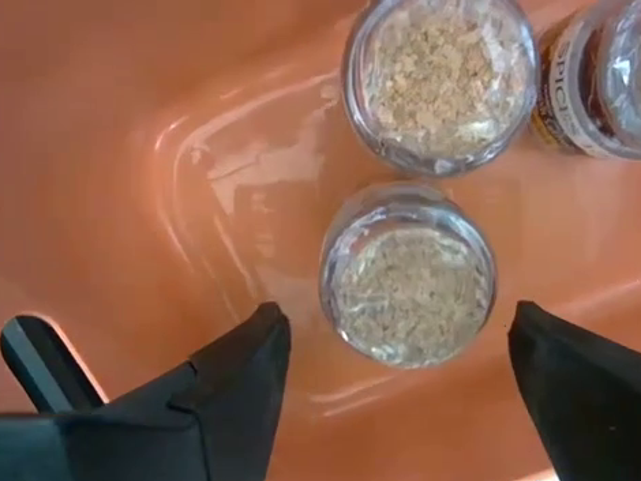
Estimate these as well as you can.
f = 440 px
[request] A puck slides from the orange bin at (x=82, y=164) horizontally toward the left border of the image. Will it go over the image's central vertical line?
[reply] no
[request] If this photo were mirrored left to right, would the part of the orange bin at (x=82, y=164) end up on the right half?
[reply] yes
